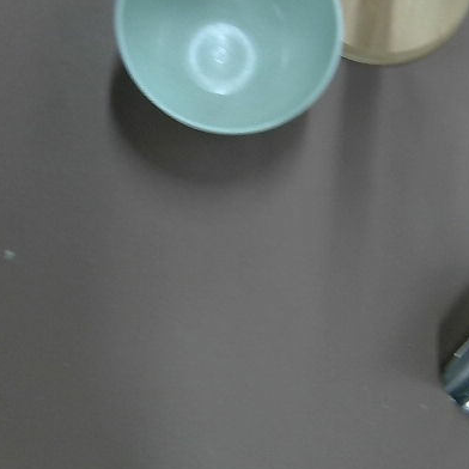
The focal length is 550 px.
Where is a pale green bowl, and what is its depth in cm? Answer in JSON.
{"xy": [229, 22], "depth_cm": 37.3}
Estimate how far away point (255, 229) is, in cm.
37.3
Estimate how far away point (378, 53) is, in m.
0.387
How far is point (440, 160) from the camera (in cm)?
39.6
